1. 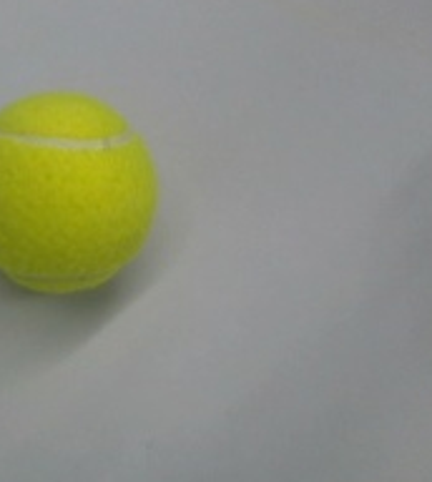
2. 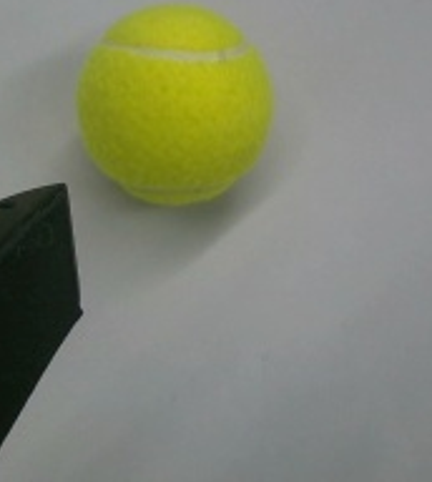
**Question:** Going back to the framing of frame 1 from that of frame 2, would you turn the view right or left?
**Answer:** Right.

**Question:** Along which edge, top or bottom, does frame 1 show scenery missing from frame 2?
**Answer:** Top.

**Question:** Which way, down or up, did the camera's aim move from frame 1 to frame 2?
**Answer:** Down.

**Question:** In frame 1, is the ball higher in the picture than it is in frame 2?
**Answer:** No.

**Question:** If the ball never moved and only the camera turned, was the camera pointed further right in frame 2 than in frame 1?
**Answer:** No.

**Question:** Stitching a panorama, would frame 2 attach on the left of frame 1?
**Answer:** Yes.

